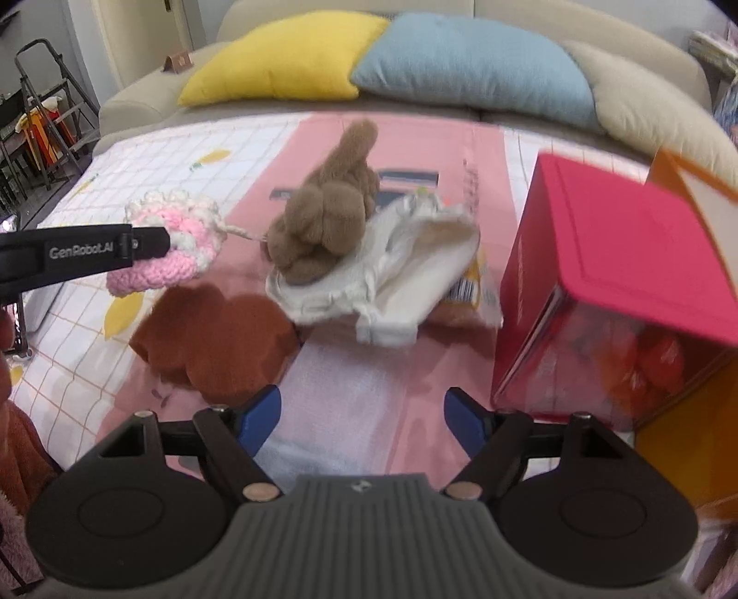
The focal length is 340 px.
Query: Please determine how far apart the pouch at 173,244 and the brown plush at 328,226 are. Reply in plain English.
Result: 96 millimetres or so.
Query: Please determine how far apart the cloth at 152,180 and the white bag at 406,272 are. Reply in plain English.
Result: 456 millimetres or so.
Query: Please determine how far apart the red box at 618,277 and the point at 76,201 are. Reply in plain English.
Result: 737 millimetres or so.
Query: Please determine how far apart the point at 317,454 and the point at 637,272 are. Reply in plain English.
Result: 196 millimetres or so.
